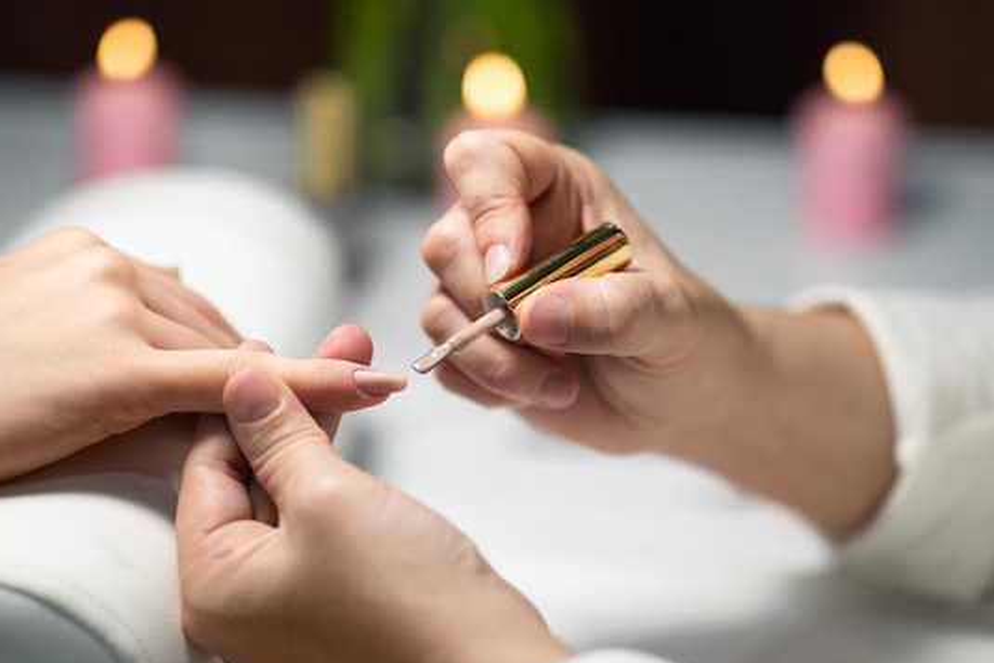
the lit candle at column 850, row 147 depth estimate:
1141 millimeters.
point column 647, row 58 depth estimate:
1468 millimeters.
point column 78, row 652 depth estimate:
626 millimeters.
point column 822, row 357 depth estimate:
786 millimeters.
